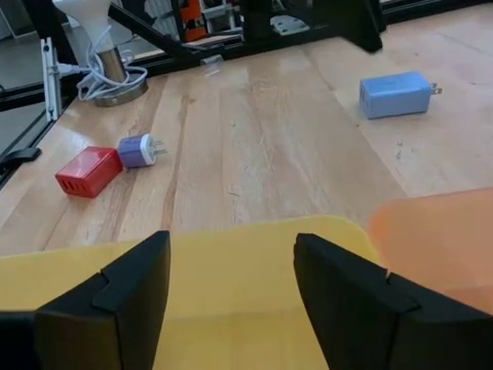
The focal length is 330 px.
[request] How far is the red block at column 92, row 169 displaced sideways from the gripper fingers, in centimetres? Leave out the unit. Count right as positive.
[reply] -12.0
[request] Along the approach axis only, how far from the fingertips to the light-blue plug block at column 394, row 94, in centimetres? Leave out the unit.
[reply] 24.0
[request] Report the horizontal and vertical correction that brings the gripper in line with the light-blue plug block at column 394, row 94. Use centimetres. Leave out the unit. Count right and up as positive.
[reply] [18.0, 2.8]
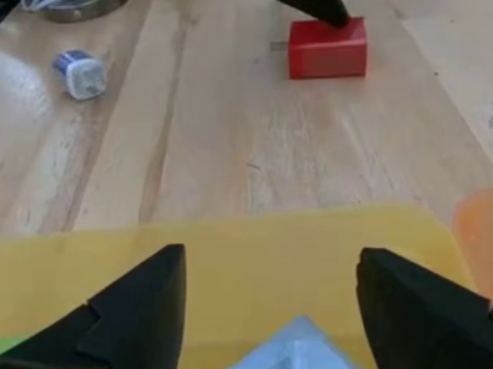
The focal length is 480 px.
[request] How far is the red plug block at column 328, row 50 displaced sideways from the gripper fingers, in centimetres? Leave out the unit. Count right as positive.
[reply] 6.1
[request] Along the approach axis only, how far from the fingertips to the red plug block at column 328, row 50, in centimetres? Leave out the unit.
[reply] 25.0
